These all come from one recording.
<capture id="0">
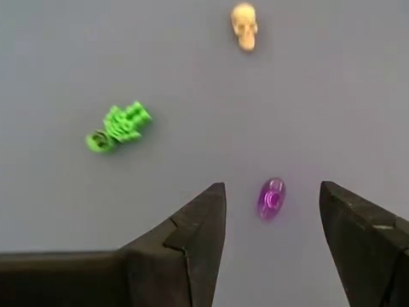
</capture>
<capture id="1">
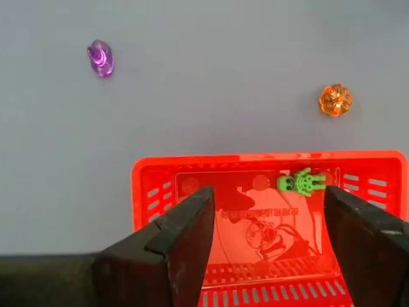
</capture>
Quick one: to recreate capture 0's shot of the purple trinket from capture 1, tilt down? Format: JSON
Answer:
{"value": "no"}
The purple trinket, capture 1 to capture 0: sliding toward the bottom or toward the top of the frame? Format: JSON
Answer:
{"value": "toward the bottom"}
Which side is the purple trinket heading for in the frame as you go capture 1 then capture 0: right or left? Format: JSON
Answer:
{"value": "right"}
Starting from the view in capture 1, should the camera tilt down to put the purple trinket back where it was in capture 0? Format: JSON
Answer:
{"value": "no"}
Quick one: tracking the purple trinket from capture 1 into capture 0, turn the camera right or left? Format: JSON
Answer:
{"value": "right"}
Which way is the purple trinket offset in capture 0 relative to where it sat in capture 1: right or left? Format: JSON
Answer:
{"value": "right"}
